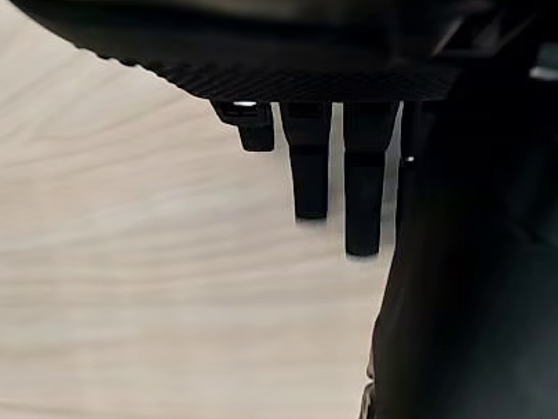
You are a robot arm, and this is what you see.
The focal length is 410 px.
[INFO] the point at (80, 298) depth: 13.0 in.
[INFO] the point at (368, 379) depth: 8.4 in.
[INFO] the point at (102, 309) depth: 12.6 in.
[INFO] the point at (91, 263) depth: 12.5 in.
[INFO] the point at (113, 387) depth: 12.9 in.
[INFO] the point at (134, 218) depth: 11.4 in.
